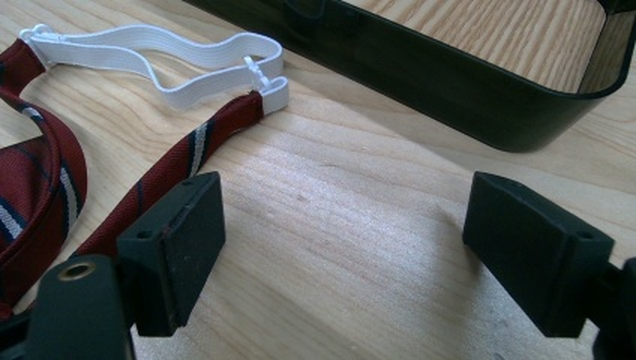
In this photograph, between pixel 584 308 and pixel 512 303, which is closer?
pixel 584 308

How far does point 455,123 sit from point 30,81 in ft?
0.56

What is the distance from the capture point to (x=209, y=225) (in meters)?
0.08

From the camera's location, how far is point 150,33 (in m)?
0.14

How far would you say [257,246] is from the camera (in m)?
0.10

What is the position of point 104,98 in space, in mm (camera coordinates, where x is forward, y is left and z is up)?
(130, 85, 33)

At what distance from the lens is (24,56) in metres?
0.13

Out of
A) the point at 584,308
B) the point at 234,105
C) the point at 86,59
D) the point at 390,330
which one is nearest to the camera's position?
the point at 584,308

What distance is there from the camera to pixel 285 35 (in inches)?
5.32

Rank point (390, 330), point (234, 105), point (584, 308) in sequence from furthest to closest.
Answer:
point (234, 105) > point (390, 330) > point (584, 308)

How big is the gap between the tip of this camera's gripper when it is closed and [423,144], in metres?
0.04

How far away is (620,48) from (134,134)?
0.17 meters

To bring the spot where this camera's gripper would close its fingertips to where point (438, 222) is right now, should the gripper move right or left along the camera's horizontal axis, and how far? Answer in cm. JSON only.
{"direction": "right", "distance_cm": 3.0}

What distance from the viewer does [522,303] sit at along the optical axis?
0.232 ft

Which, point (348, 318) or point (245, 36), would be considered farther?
point (245, 36)

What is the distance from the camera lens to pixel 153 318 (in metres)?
0.06

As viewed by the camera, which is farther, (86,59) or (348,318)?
(86,59)

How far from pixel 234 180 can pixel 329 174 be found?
0.03 m

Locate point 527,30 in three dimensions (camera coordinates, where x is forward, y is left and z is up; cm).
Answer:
(13.3, -8.6, 6.1)

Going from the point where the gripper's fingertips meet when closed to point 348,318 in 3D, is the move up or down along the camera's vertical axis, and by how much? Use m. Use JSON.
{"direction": "down", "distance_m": 0.033}

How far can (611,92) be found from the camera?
0.295ft

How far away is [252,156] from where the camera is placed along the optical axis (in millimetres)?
117

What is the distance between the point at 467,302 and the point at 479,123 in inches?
2.32

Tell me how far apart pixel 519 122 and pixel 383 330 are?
7.7 centimetres

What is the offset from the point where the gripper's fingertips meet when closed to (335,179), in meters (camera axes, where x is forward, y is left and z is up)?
(0.000, 0.003, 0.007)

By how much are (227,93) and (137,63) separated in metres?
0.04

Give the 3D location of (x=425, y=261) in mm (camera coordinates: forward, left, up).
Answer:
(99, -33, -25)
